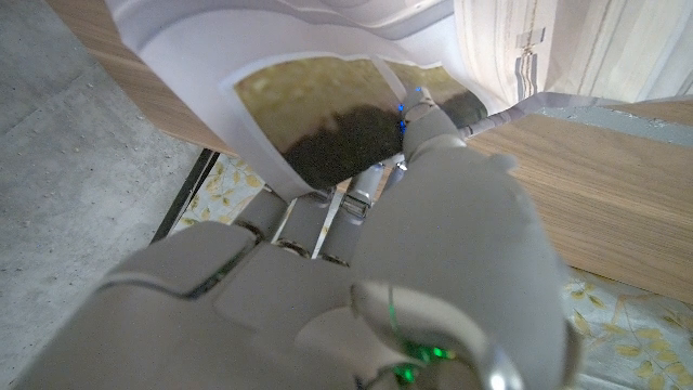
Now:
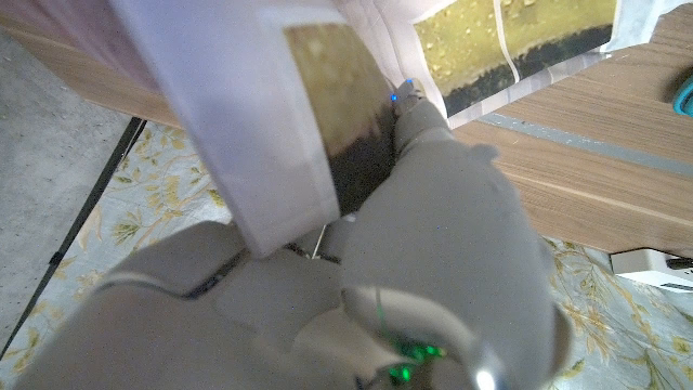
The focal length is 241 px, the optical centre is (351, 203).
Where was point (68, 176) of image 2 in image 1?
[131, 213]
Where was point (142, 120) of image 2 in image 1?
[213, 152]
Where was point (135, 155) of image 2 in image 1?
[206, 192]
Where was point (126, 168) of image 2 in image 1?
[194, 208]
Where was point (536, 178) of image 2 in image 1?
out of view
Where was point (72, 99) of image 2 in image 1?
[145, 129]
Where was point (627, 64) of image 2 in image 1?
out of view
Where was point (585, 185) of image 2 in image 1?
out of view
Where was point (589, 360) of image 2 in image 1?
out of view
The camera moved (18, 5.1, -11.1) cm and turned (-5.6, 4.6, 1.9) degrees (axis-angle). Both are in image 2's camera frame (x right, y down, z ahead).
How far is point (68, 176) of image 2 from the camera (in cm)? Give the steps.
In image 1: (131, 213)
Lens distortion: small
Corrected for the turn = (131, 213) rotated by (5.6, -4.6, -1.9) degrees = (93, 198)
Shift in x = 93 - 68 = 25 px
Pixels from centre = 93 - 351 = -258 px
Depth = (focal length × move right - pixels from centre × move ahead) / shift = (241 × 18 - (-258) × (-11.1)) / 25 = (4338 - 2863.8) / 25 = 1474.2 / 25 = 59.0 cm
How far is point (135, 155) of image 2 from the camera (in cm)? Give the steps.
In image 1: (206, 192)
Lens distortion: small
Corrected for the turn = (206, 192) rotated by (5.6, -4.6, -1.9) degrees = (176, 172)
Shift in x = 176 - 135 = 41 px
Pixels from centre = 176 - 351 = -175 px
Depth = (focal length × move right - pixels from centre × move ahead) / shift = (241 × 18 - (-175) × (-11.1)) / 41 = (4338 - 1942.5) / 41 = 2395.5 / 41 = 58.4 cm
